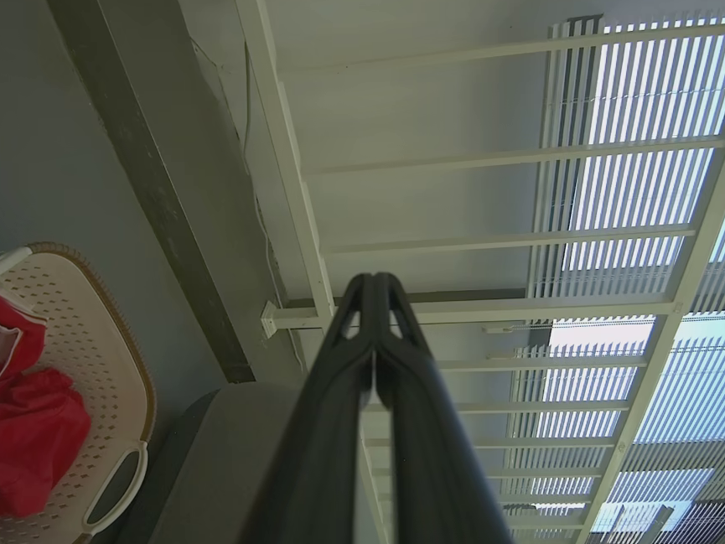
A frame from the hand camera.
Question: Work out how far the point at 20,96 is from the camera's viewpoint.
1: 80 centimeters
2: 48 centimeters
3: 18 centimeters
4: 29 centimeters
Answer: 2: 48 centimeters

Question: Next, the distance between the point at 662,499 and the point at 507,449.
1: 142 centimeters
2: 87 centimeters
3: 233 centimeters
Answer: 2: 87 centimeters

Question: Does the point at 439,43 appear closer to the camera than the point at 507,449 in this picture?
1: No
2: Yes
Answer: 2: Yes

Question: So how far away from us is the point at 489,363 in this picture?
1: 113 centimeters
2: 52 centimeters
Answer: 1: 113 centimeters

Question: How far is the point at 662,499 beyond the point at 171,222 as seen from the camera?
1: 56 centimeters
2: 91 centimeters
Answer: 2: 91 centimeters

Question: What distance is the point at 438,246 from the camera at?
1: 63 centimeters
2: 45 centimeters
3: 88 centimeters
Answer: 3: 88 centimeters

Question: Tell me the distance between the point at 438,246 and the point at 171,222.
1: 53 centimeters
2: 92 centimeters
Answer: 1: 53 centimeters

